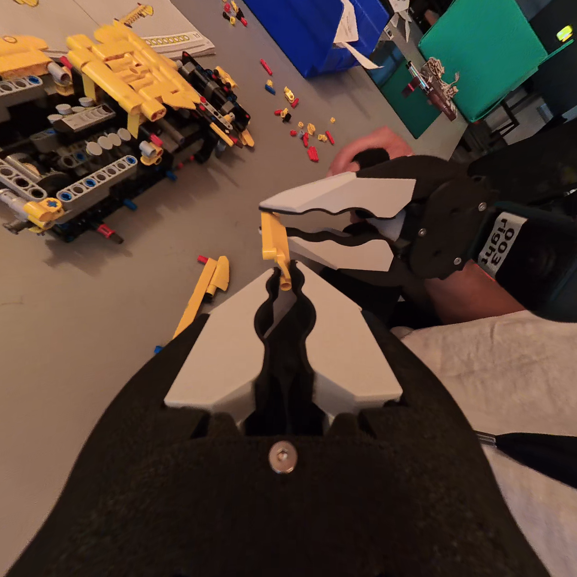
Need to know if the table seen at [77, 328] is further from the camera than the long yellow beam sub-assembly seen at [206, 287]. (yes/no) No
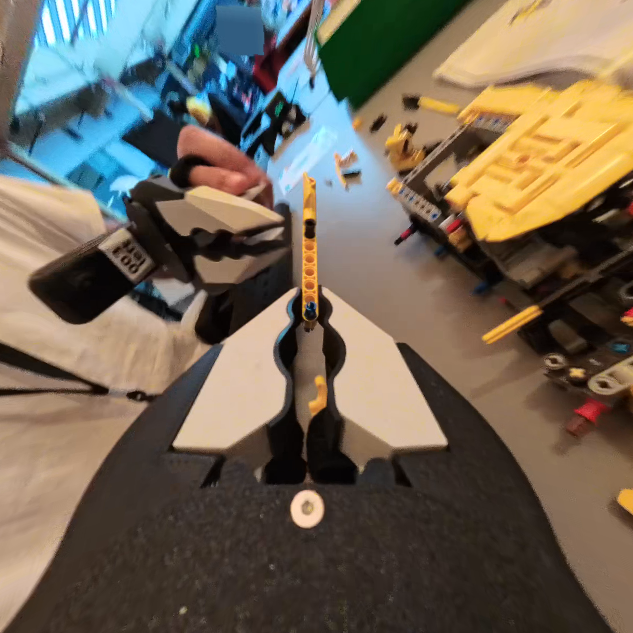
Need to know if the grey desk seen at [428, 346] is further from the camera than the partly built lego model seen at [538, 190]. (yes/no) Yes
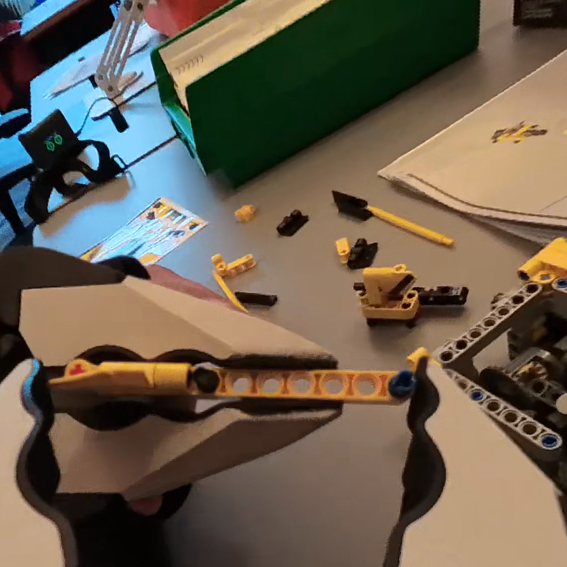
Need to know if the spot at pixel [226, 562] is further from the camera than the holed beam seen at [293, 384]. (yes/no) Yes
